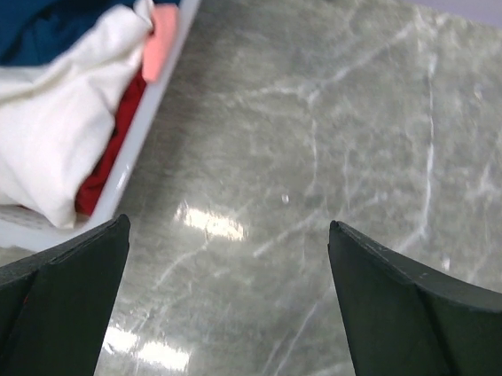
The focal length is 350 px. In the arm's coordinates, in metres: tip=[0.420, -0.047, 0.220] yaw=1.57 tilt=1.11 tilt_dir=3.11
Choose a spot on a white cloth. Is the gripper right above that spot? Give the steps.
White cloth: pixel (36, 125)
Where the gripper would land: (225, 250)
Error right in the picture ≈ -0.131 m
Error up in the picture ≈ 0.076 m
Picture right, in the arm's axes = (cos(yaw), sin(yaw)) = (cos(1.57), sin(1.57)) = (0.001, 1.000)
Picture up, in the arm's axes = (-sin(yaw), cos(yaw)) = (-1.000, 0.001)
Move = error right × picture right + error up × picture up = -0.131 × (0.001, 1.000) + 0.076 × (-1.000, 0.001) = (-0.076, -0.131) m
Goal = tip + move = (0.420, -0.047) + (-0.076, -0.131) = (0.344, -0.178) m
Length of the move = √((-0.076)² + (-0.131)²) = 0.151 m
Lined up (within 0.02 m)? 0.151 ≥ 0.02, so no
